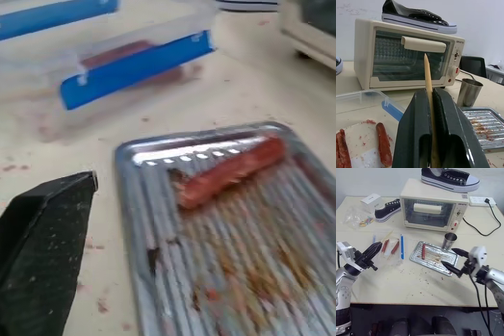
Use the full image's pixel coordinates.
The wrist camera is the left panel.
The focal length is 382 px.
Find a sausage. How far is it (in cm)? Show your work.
Pixel: (230, 172)
Edges: (224, 161), (236, 182)
Size in the image = sqrt((236 - 224)**2 + (182 - 161)**2) = 24 px
True size ~ 1.6 cm
Depth = focal length * true size / size in the image = 382 * 1.6 / 24 = 25.5 cm
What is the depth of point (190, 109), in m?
0.352
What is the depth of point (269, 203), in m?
0.250
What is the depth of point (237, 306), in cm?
19.3
